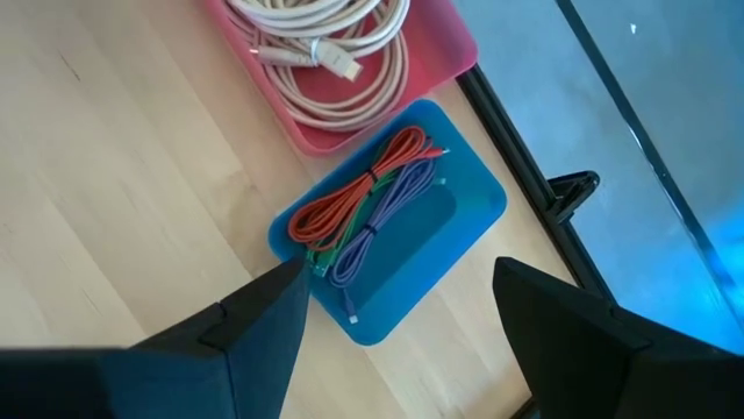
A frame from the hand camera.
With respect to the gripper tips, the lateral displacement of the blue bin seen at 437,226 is 5.8 centimetres right.
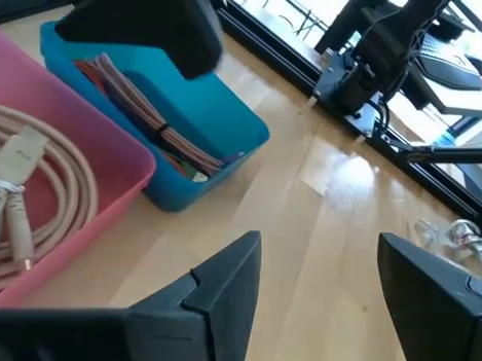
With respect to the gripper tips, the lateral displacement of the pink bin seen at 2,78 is 23.8 centimetres left.
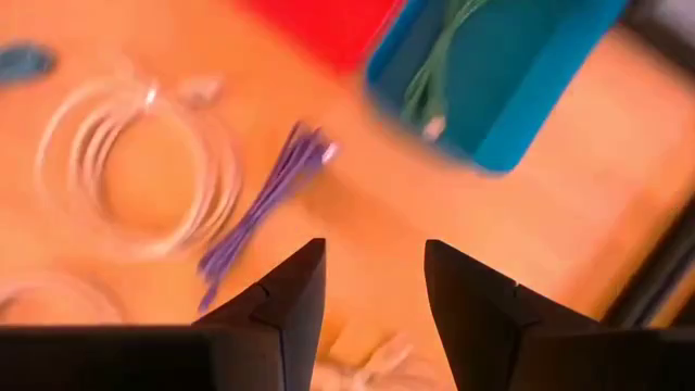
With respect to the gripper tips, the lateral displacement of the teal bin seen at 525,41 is 14.4 centimetres right.
